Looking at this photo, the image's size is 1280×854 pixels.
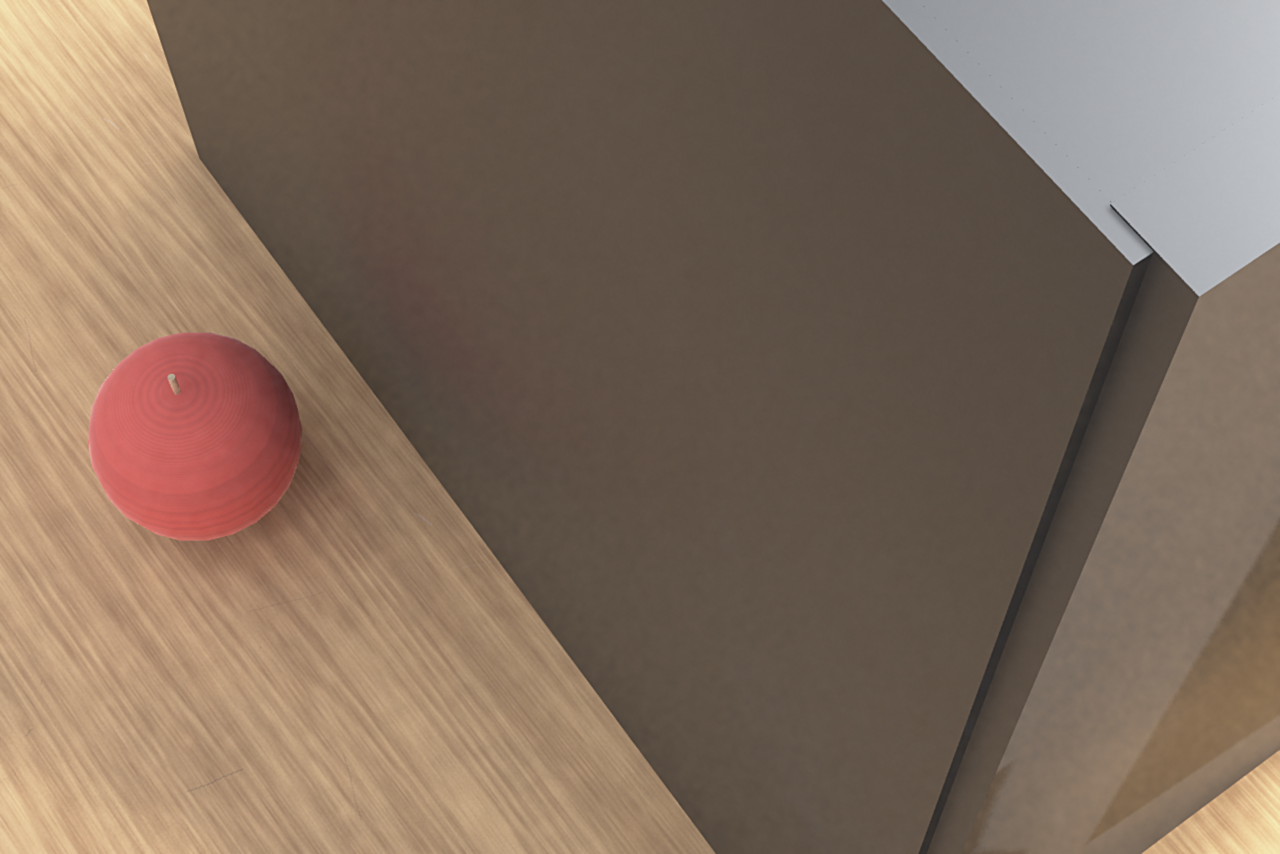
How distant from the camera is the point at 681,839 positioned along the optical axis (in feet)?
2.456

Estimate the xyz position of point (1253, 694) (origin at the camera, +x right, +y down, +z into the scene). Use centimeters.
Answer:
(16.8, 7.3, 61.0)

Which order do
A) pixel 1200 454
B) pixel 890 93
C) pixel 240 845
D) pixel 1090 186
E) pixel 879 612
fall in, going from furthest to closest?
pixel 240 845 > pixel 879 612 > pixel 1200 454 > pixel 890 93 > pixel 1090 186

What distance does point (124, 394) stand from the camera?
0.755m

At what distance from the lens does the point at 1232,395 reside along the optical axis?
1.102 ft

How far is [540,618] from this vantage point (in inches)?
30.91

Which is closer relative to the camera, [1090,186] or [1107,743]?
[1090,186]

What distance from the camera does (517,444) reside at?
66.2cm

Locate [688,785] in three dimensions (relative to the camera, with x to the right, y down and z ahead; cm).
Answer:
(1.6, 11.6, 72.2)

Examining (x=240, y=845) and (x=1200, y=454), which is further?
(x=240, y=845)

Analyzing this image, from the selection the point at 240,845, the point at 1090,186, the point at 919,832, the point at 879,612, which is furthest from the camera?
the point at 240,845

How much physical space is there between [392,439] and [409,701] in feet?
0.335

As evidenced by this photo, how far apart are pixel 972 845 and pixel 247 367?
0.348 metres

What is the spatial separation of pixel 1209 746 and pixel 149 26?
0.515 metres

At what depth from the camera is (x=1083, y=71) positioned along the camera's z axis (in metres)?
0.302

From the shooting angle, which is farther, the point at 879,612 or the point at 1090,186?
the point at 879,612

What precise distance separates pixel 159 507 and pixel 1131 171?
1.695ft

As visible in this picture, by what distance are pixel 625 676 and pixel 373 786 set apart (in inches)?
4.17

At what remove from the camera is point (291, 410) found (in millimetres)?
773

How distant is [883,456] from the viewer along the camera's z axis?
40.4cm

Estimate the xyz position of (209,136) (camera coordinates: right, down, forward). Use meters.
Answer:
(-0.160, -0.108, 0.827)

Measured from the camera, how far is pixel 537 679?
0.775 meters
